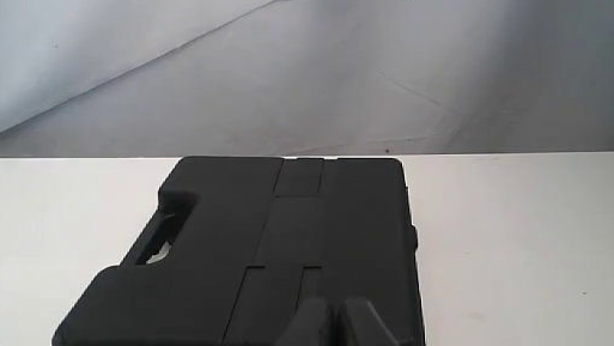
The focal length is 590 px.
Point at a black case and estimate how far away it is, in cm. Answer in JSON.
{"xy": [265, 234], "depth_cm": 43.5}
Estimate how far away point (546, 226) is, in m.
0.551
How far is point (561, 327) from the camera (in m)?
0.426
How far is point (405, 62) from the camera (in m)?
0.940
